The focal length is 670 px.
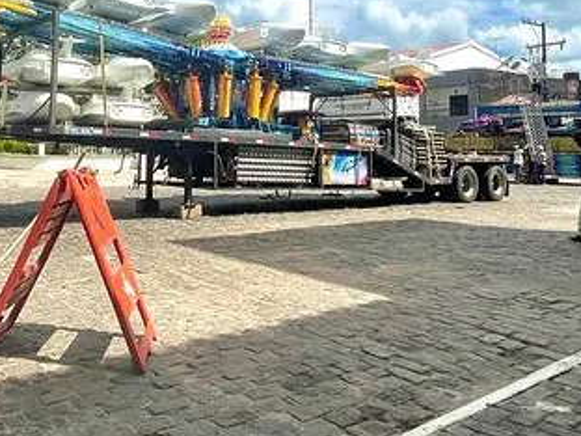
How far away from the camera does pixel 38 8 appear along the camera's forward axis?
9.77m

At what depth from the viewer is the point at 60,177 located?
4452mm

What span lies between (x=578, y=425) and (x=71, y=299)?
4091 mm

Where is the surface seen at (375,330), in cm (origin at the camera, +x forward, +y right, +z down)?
(560, 62, 83)

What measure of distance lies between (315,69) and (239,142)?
3355mm

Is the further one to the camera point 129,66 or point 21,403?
point 129,66

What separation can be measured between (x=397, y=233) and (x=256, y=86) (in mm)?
4414

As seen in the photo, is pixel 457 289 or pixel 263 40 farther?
pixel 263 40

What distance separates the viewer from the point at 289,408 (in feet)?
13.1

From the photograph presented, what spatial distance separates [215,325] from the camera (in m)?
5.54

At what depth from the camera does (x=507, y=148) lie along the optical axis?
29.0 m

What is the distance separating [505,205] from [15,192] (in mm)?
12742

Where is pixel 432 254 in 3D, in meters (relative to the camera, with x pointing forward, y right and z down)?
(9.36, 1.81, 0.40)

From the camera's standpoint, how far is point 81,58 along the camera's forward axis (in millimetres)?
10812

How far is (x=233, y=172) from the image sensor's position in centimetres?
1258

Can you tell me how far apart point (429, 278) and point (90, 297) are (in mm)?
3657

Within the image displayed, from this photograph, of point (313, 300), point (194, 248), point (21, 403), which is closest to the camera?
point (21, 403)

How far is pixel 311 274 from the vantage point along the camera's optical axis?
7.69 metres

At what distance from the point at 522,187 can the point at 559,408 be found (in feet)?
75.8

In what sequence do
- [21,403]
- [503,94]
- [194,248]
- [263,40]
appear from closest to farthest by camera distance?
1. [21,403]
2. [194,248]
3. [263,40]
4. [503,94]

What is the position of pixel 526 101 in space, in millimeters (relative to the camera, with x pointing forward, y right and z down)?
(32656, 10879, -5674)

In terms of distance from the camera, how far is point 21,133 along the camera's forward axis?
10.5m

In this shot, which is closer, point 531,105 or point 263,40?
point 263,40
